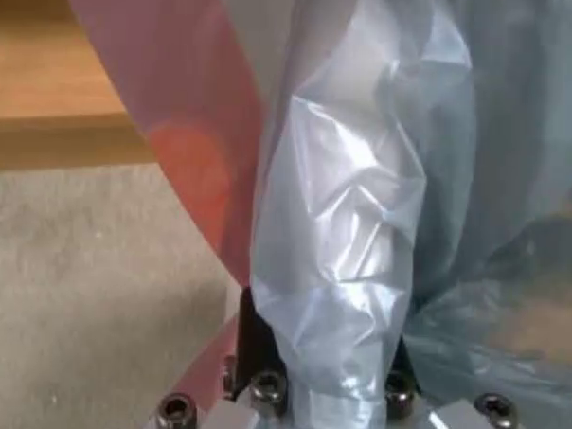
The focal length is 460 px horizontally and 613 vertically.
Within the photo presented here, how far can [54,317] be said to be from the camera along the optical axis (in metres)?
0.384

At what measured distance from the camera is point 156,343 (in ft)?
1.274

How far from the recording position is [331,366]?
0.094 metres

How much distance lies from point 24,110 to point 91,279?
122 millimetres

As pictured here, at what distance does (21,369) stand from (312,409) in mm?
356

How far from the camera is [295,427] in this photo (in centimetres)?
9.5

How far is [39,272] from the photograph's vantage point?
15.71 inches

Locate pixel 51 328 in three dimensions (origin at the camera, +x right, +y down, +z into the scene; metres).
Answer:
(-0.200, 0.072, 0.380)

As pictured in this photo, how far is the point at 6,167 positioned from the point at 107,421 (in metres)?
0.215

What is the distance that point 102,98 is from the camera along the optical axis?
0.406m

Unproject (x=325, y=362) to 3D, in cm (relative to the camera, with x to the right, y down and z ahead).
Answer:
(0.8, 2.3, 9.4)

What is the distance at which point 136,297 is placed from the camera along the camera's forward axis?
403 mm

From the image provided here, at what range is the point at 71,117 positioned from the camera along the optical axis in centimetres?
39.6

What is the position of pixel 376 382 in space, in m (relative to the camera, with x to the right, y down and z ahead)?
(0.019, 0.026, 0.094)

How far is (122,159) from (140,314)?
4.90 inches

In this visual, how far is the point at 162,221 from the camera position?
0.439m

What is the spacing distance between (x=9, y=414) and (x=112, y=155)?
7.72 inches
